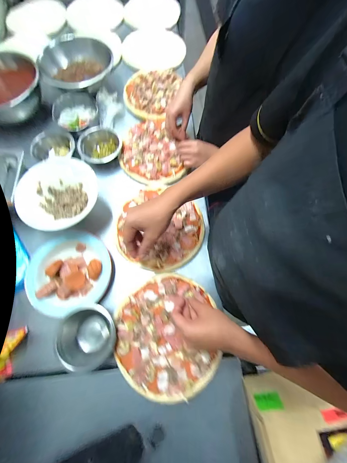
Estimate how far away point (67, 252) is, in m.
0.47
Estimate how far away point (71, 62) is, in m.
0.62
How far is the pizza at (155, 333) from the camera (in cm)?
43.0
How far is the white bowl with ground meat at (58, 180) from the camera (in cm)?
50.3
